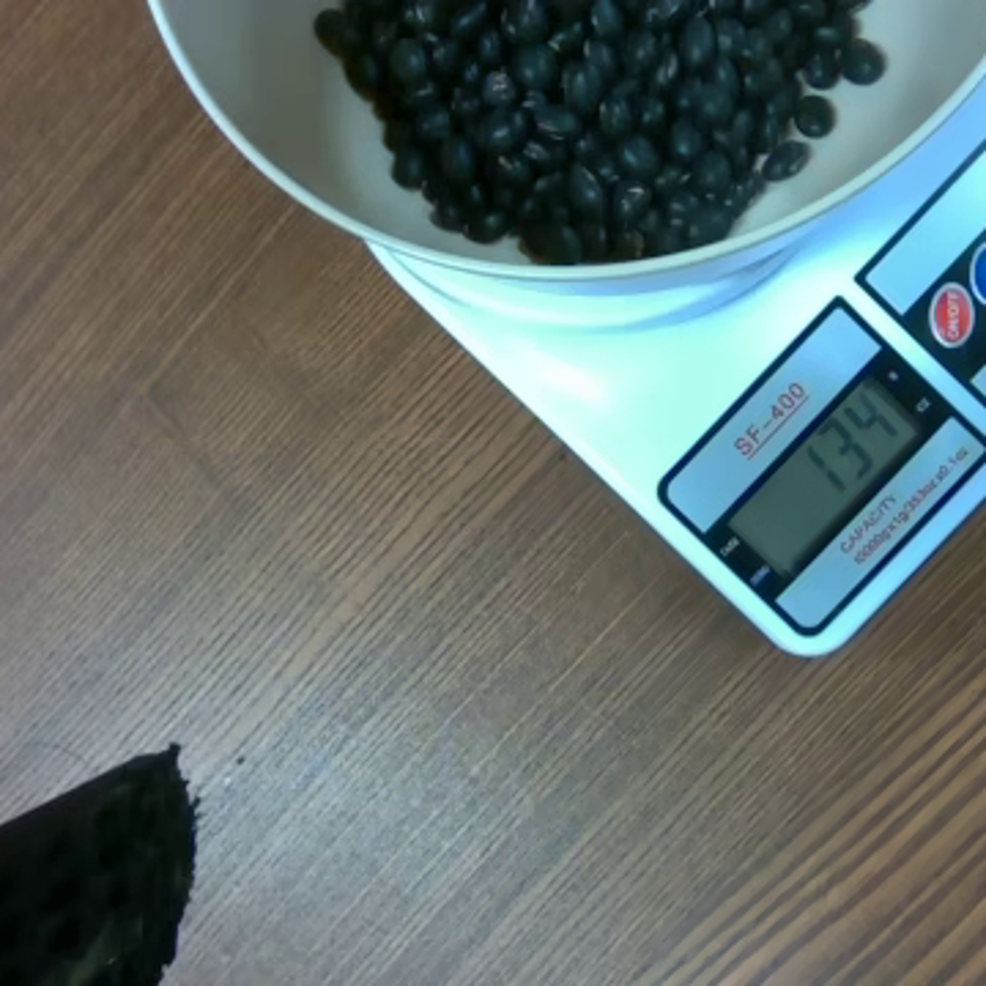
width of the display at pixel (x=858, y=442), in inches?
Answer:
about 0.9 inches
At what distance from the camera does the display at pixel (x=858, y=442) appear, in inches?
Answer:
about 8.8 inches
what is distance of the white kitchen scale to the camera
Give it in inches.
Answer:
about 8.8 inches
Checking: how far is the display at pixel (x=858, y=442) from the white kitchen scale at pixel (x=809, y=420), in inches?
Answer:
about 0.5 inches
